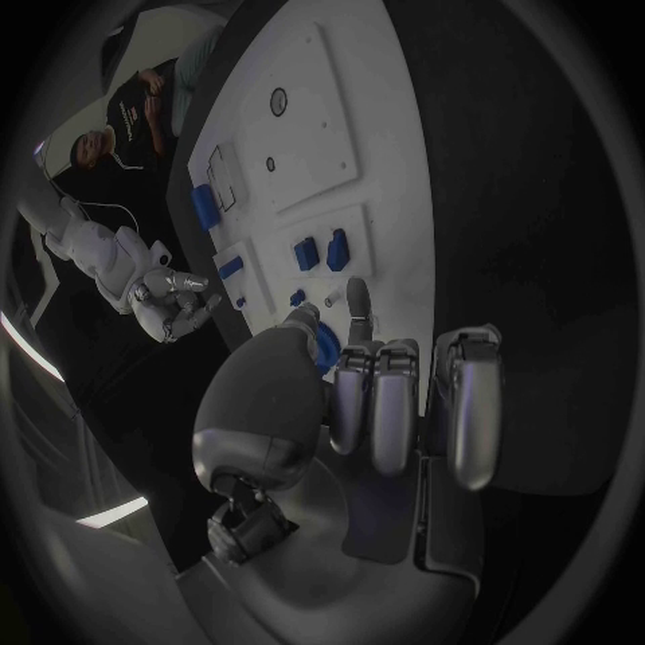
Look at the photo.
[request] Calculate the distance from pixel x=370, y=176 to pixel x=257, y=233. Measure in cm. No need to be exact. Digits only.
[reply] 16
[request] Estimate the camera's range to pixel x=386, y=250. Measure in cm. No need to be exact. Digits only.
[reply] 14
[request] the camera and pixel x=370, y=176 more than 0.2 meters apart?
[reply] No
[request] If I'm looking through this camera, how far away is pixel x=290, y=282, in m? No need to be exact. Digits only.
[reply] 0.23
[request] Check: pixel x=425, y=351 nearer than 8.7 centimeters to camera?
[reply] No
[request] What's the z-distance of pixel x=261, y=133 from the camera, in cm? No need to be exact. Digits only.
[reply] 14
